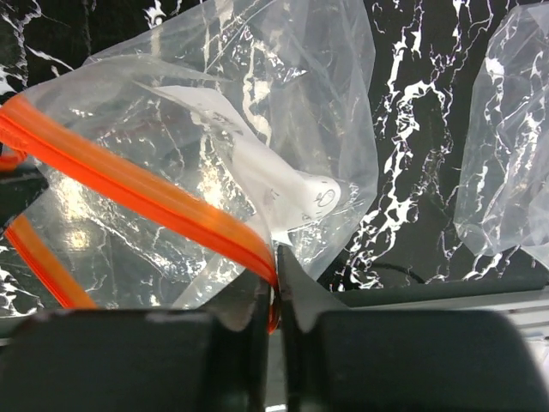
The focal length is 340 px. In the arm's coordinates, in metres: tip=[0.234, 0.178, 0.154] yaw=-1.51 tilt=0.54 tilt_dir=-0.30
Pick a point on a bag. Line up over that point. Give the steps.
Bag: at (502, 208)
Spot straight below the gripper: (239, 170)
Gap right in the image: about 0.281 m
Gap up in the image: about -0.058 m
Image right, in the arm's axes = (cos(yaw), sin(yaw)) = (cos(-1.51), sin(-1.51)) = (0.061, -0.998)
Image up, in the arm's axes = (-sin(yaw), cos(yaw)) = (0.998, 0.061)
Move = gap right * image right + gap up * image up = 0.281 * (0.061, -0.998) + (-0.058) * (0.998, 0.061) = (-0.041, -0.284) m
New position = tip + move = (0.234, 0.178) + (-0.041, -0.284) = (0.193, -0.106) m
Distance to move = sqrt((-0.041)^2 + (-0.284)^2) = 0.287 m
Lined up before the move (within 0.02 m)? 0.287 >= 0.02, so no
